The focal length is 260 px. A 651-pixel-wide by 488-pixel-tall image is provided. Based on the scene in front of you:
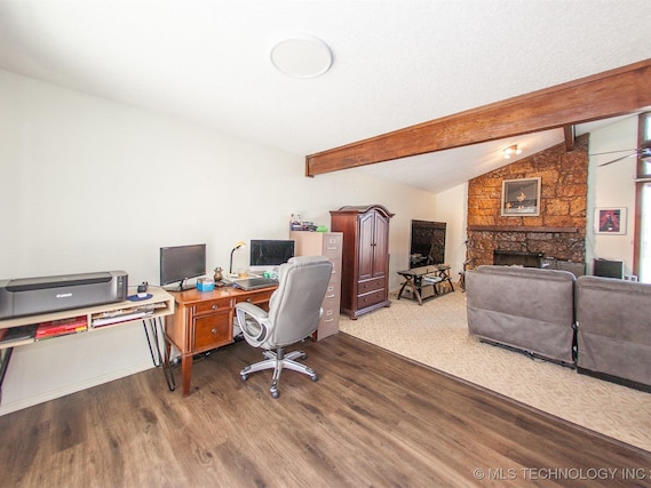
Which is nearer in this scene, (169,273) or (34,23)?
(34,23)

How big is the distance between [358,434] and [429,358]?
136 cm

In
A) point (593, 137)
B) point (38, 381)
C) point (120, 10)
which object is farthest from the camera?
point (593, 137)

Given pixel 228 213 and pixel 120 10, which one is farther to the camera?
pixel 228 213

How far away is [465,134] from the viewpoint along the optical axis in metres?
2.36

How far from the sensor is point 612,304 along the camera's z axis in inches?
91.9

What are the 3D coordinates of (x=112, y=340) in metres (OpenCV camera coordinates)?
(-1.83, 0.82, 2.18)

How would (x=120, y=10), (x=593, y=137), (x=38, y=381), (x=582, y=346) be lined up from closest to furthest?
(x=120, y=10)
(x=38, y=381)
(x=582, y=346)
(x=593, y=137)

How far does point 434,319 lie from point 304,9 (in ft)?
12.8

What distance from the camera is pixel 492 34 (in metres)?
1.43

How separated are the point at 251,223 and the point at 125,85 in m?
1.67

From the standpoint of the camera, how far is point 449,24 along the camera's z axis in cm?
135

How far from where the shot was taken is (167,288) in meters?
2.38

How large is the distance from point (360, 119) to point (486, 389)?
104 inches

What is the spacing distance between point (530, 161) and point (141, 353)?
7726 mm

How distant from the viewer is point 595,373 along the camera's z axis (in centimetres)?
250

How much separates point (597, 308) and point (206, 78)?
3718mm

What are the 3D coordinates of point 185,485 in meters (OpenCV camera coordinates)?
(-0.73, 1.25, 1.34)

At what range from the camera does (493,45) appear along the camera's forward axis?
4.94 ft

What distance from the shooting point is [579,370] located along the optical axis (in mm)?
2553

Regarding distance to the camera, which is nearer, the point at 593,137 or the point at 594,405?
the point at 594,405

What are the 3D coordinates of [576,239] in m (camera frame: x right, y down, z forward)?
(5.04, -0.10, 5.49)

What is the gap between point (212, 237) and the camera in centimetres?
280
